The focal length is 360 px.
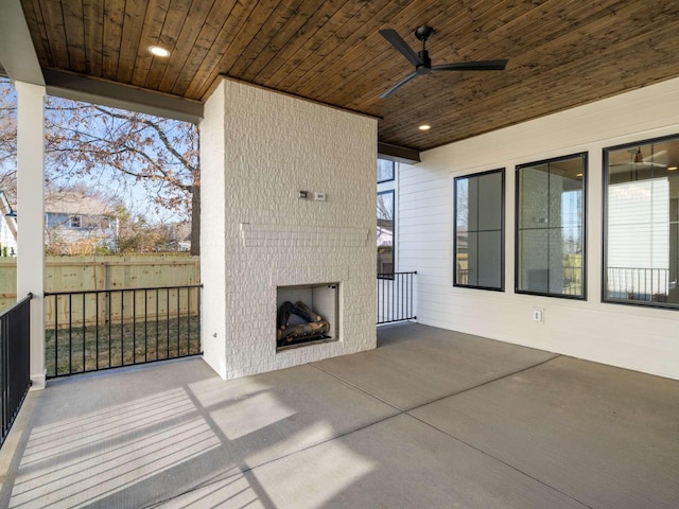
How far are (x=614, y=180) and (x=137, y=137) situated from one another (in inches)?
315

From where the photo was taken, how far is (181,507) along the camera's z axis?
5.83 ft

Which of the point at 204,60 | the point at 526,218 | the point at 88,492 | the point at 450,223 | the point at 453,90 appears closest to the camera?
the point at 88,492

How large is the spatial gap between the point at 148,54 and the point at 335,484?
12.0ft

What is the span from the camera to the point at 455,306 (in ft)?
18.5

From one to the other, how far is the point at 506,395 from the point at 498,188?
3079 millimetres

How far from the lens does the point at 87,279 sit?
19.8ft

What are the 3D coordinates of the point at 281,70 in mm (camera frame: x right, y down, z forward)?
(-564, -1795, 3482)

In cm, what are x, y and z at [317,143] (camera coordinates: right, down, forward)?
(-26, -130, 420)

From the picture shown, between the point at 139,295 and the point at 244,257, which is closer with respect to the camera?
the point at 244,257

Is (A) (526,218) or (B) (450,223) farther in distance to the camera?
(B) (450,223)

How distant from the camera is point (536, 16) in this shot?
2.64 meters

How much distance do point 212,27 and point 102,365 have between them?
4125mm

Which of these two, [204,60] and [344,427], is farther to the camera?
[204,60]

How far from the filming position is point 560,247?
451 centimetres

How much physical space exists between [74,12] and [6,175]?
5299mm

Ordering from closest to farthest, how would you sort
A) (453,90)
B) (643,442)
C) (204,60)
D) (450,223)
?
(643,442) → (204,60) → (453,90) → (450,223)

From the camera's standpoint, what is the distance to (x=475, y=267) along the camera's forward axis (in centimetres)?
541

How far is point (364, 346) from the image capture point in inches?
180

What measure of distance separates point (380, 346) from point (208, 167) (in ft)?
10.2

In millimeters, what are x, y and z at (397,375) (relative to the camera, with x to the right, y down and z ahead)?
(592, 1245, 3660)

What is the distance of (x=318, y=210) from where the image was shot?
4.21 metres

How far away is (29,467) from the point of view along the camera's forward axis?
209 cm
